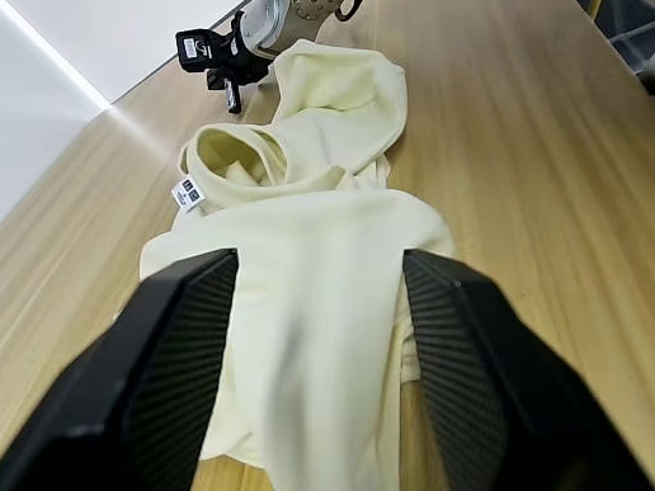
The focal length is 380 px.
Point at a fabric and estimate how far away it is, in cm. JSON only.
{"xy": [314, 395], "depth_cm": 16.2}
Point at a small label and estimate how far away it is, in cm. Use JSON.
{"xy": [187, 194], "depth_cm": 27.3}
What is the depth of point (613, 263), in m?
0.162
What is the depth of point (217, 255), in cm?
9.1
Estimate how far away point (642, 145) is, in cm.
19.1
